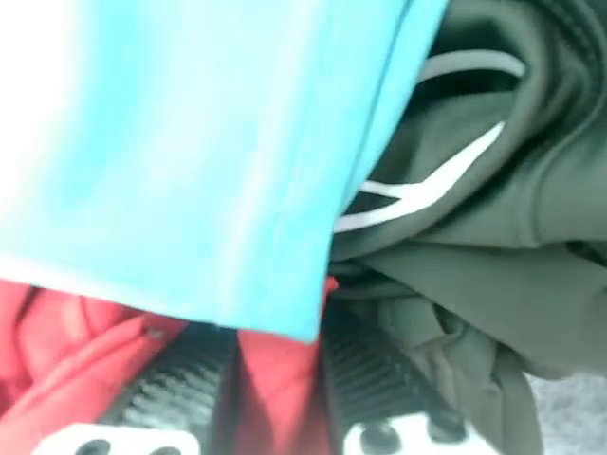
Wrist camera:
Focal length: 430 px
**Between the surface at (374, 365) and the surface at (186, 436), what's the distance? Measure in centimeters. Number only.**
4.2

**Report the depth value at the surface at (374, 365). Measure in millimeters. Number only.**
96

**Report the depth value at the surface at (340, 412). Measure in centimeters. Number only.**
8.4

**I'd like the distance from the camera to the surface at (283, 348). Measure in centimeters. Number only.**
10.6

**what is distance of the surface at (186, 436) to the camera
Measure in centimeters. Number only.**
7.6

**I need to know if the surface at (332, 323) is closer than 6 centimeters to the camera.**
No

